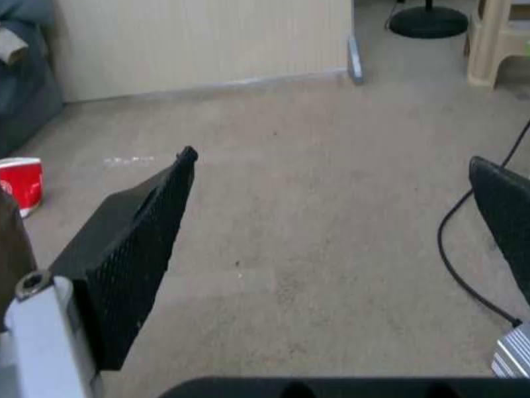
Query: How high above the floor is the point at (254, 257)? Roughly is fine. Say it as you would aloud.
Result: zero centimetres
